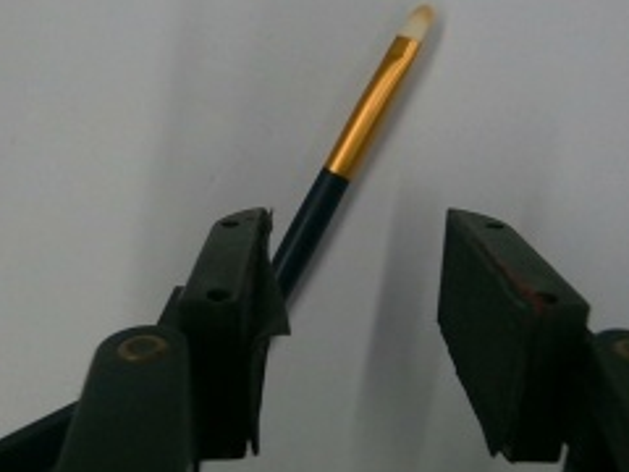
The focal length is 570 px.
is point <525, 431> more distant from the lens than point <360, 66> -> no
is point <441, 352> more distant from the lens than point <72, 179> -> no
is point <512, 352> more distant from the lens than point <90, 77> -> no
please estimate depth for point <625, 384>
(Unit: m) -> 0.064
